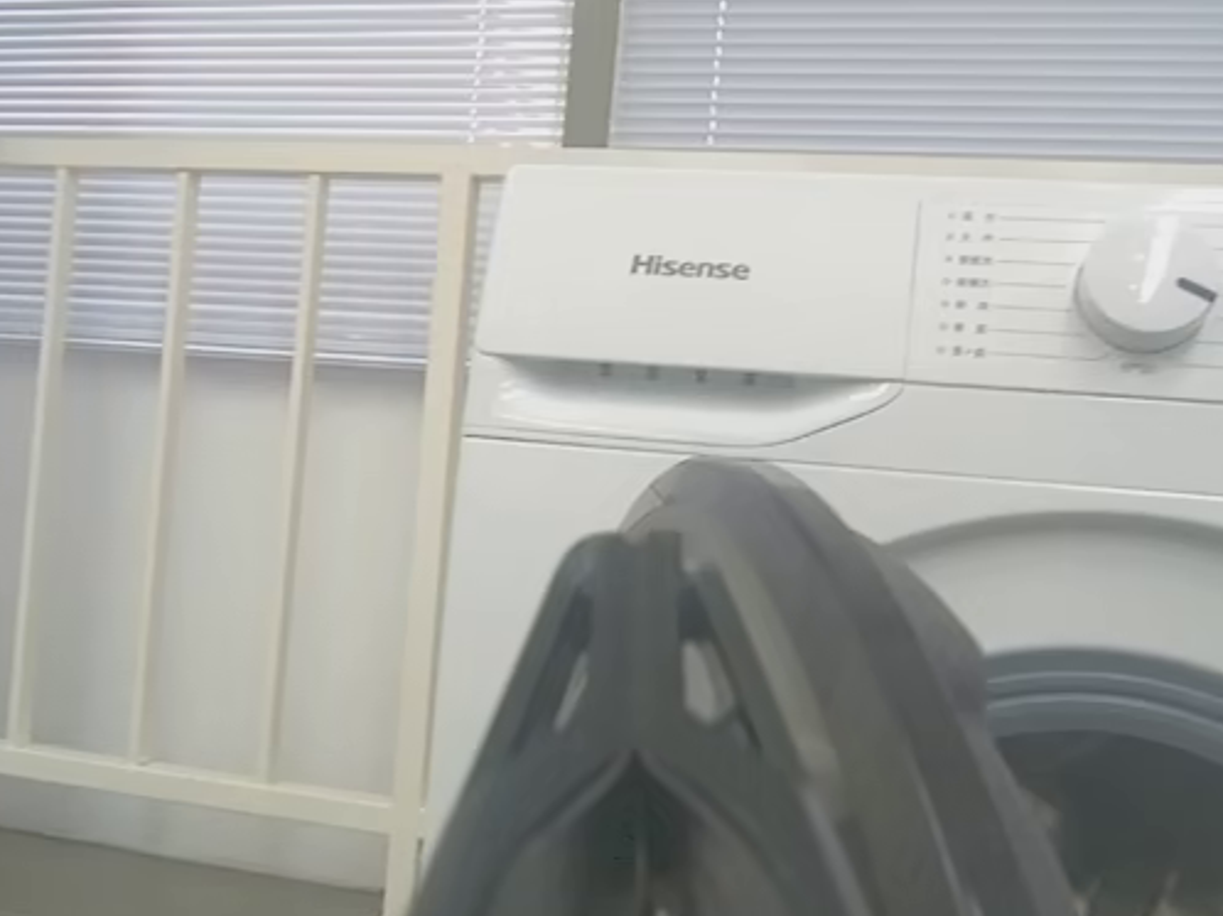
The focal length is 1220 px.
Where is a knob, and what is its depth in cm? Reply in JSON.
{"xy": [1148, 281], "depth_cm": 46.0}
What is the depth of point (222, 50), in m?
1.47
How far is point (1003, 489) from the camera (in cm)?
47.5
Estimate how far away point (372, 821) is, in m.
1.31
